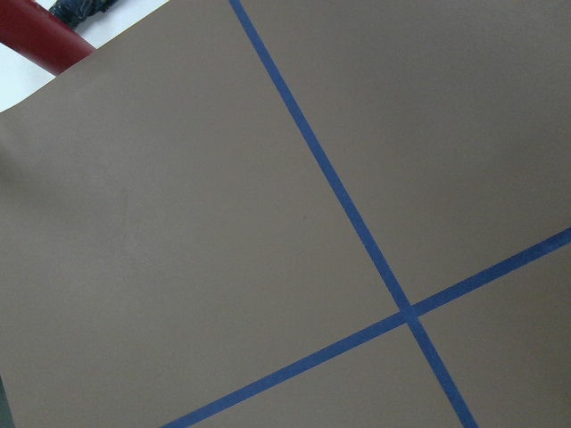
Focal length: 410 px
By my estimate, pixel (525, 290) is 319 millimetres from the camera.
By my estimate, pixel (448, 330) is 328 millimetres from the camera.
By my estimate, pixel (7, 292) is 441 millimetres from the camera.
By my estimate, pixel (542, 112) is 337 millimetres from the camera.
